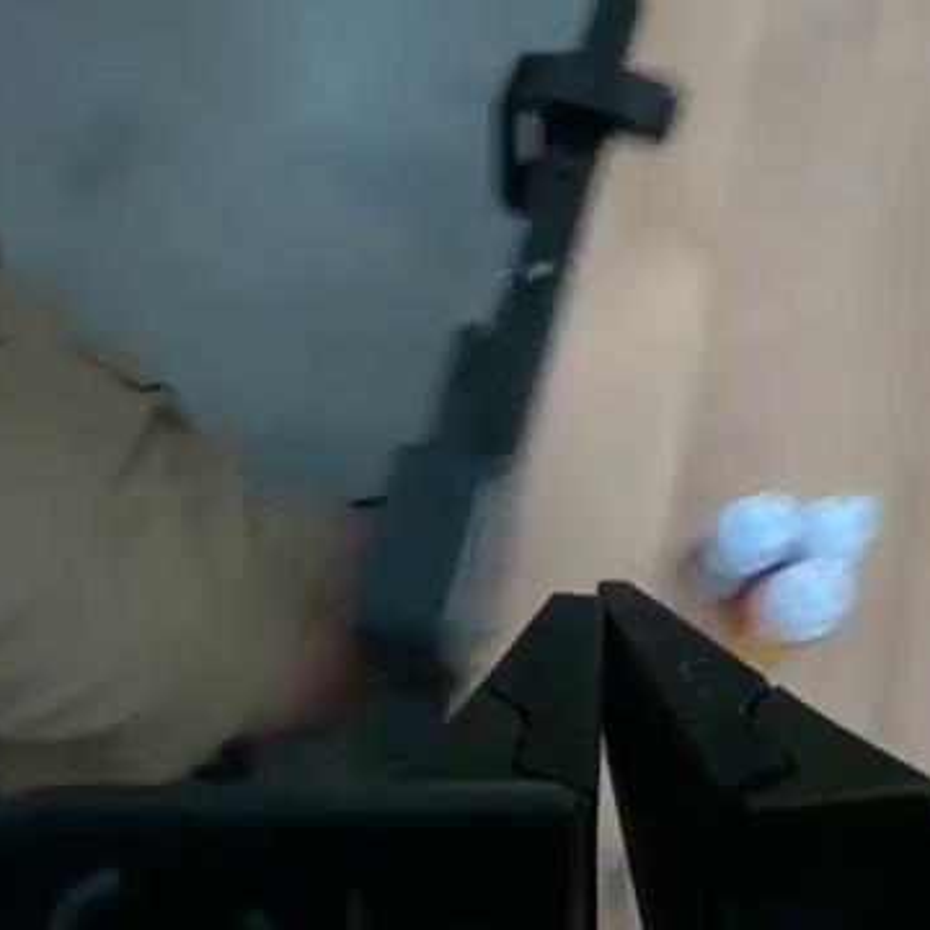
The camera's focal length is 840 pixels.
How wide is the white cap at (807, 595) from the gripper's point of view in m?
0.024 meters
